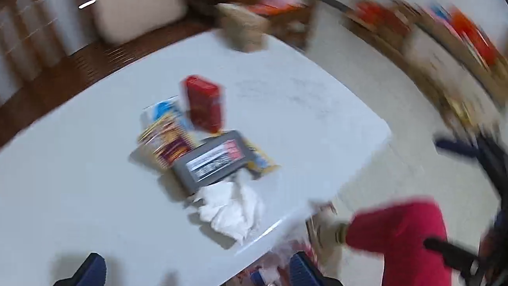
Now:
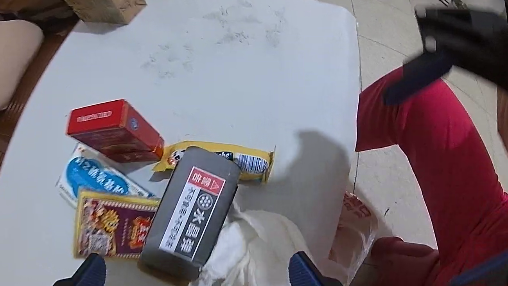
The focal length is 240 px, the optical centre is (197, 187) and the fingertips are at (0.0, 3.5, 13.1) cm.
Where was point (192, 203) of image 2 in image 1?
[217, 155]
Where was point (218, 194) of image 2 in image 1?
[233, 160]
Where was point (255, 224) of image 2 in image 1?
[243, 191]
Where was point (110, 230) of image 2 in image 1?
[166, 141]
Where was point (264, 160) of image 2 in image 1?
[269, 164]
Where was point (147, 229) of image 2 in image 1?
[182, 157]
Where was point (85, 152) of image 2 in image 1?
[177, 102]
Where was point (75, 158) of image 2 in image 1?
[167, 102]
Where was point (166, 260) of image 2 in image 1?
[184, 173]
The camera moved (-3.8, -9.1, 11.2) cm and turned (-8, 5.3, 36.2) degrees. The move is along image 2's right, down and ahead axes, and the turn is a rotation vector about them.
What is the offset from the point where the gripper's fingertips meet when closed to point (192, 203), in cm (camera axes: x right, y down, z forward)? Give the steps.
Same point in image 1: (217, 155)
Lens distortion: small
With the camera's turn undone = (217, 155) rotated by (8, -5.3, -36.2) degrees = (163, 123)
Parallax in y = 123 - 203 = -80 px
Pixels from centre = 123 - 187 = -64 px
Depth = (focal length · move down - pixels from centre · move ahead) / parallax = (240 · (-9.1) - (-64) · 11.2) / (-80) = (-2184 - (-716.8)) / (-80) = -1467.2 / (-80) = 18.3 cm
Right of the camera = (x - centre x) · depth / focal length = (192 - 197) · 18.3 / 240 = -0.4 cm
Down from the camera = (y - centre y) · depth / focal length = (203 - 187) · 18.3 / 240 = 1.2 cm
Offset = (right, down, depth) - fingertips = (-0.4, 1.2, 18.3) - (0.0, 3.5, 13.1) = (-0.4, -2.3, 5.2) cm
Between the fingers? no
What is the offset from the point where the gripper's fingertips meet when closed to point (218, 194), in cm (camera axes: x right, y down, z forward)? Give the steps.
Same point in image 1: (233, 160)
Lens distortion: small
With the camera's turn undone = (233, 160) rotated by (8, -5.3, -36.2) degrees = (179, 118)
Parallax in y = 118 - 194 = -76 px
Pixels from centre = 118 - 187 = -69 px
Depth = (focal length · move down - pixels from centre · move ahead) / parallax = (240 · (-9.1) - (-69) · 11.2) / (-76) = (-2184 - (-772.8)) / (-76) = -1411.2 / (-76) = 18.6 cm
Right of the camera = (x - centre x) · depth / focal length = (218 - 197) · 18.6 / 240 = 1.6 cm
Down from the camera = (y - centre y) · depth / focal length = (194 - 187) · 18.6 / 240 = 0.5 cm
Offset = (right, down, depth) - fingertips = (1.6, 0.5, 18.6) - (0.0, 3.5, 13.1) = (1.6, -3.0, 5.5) cm
Between the fingers? no
